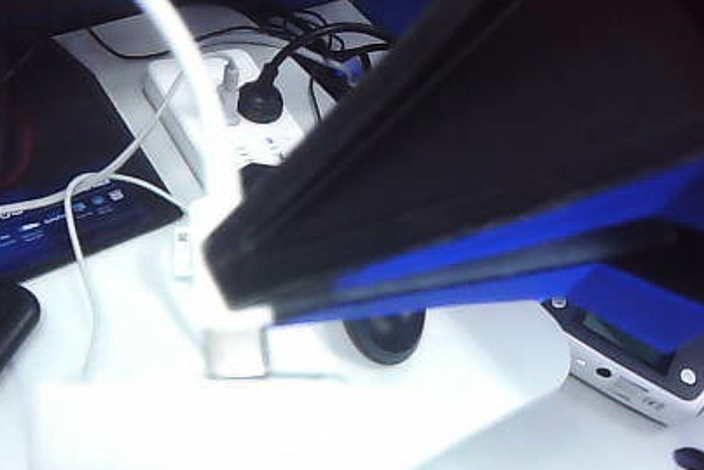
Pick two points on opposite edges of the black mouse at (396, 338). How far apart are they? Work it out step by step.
Real size ≈ 4.4 cm
Endpoints: (355, 344), (420, 336)
Size in pixels = sqrt((420 - 355)^2 + (344 - 336)^2) = 65 px
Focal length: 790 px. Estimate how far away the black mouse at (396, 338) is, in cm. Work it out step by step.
Distance = focal length * real size / size in pixels = 790 * 4.4 / 65 = 53.5 cm
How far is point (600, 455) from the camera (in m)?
0.588
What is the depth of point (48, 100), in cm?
57.2
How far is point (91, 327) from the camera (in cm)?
49.6
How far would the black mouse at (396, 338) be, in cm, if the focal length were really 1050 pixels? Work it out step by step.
Distance = focal length * real size / size in pixels = 1050 * 4.4 / 65 = 71.1 cm
